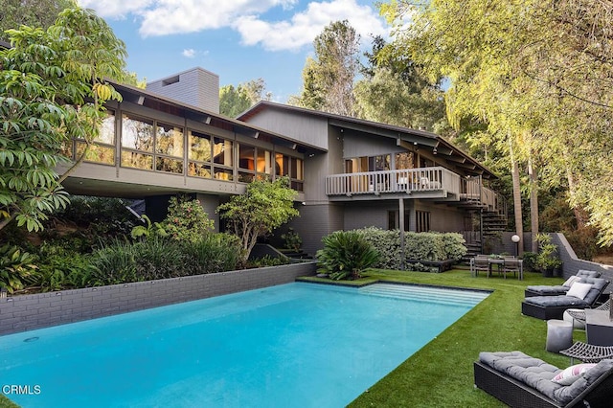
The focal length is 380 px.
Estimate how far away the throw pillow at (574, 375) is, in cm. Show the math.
Endpoints: (552, 381), (596, 364)
True size ~ 40.9 cm
Apparent size = sqrt((596 - 552)**2 + (381 - 364)**2) = 47 px
Distance = focal length * true size / apparent size = 380 * 40.9 / 47 = 330.7 cm
